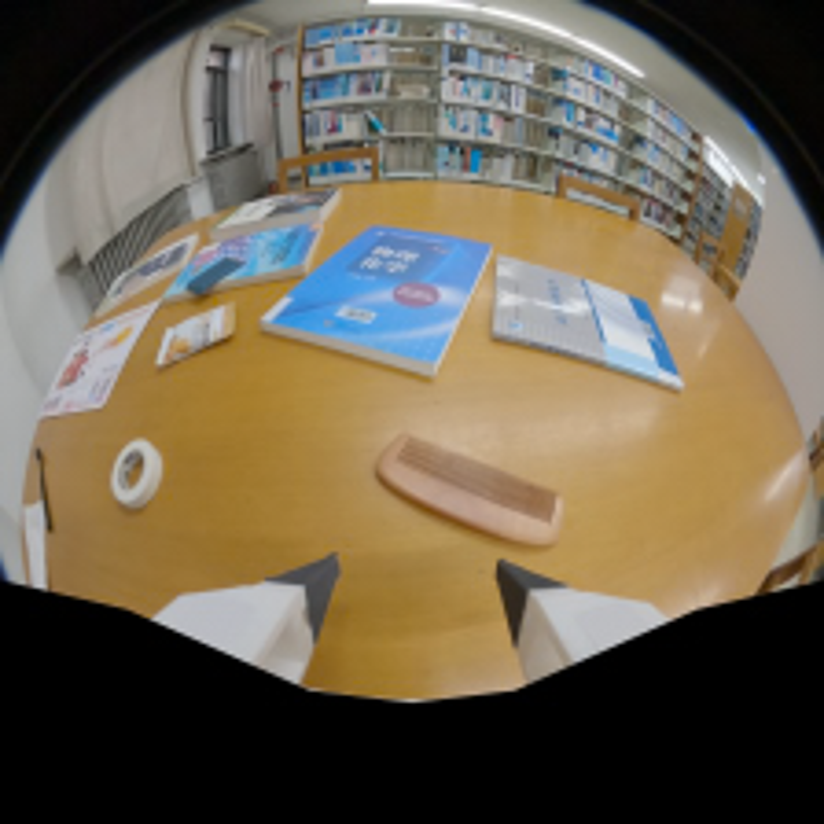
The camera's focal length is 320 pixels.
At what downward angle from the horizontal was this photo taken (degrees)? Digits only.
54
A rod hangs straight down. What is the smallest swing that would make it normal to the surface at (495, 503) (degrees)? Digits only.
3
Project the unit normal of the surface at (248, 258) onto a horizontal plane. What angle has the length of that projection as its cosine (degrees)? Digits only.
90
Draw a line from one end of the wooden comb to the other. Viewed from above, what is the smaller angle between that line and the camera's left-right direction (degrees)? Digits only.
25
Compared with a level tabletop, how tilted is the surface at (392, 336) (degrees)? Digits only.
1
